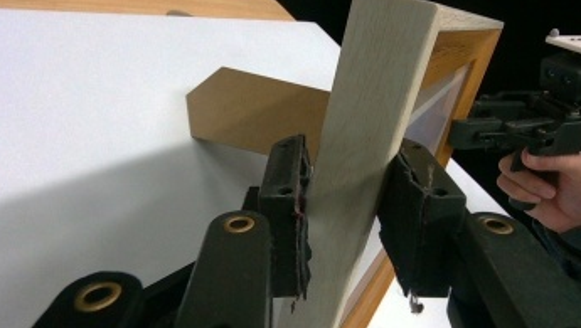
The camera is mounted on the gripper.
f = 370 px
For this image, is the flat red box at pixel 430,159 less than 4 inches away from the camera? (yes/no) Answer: No flat red box in view, so I can't say.
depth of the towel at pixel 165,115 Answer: I can't see the towel here.
